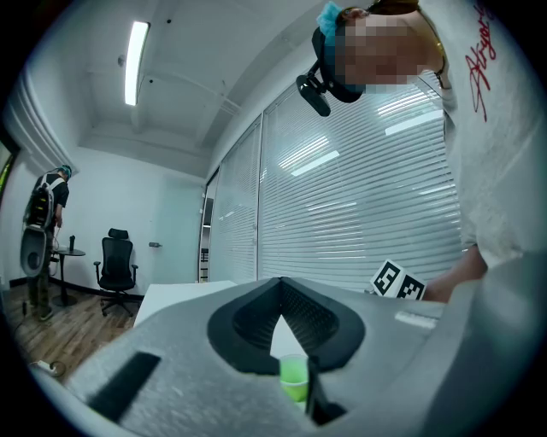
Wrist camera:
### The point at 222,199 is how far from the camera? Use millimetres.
Approximately 1462 mm.

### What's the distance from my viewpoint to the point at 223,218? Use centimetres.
Approximately 133.1 cm.

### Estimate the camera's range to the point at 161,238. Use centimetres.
Approximately 179.6 cm.

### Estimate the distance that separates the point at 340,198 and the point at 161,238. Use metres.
Approximately 2.690 m.

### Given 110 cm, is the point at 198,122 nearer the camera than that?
No.

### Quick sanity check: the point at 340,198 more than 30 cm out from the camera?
Yes.

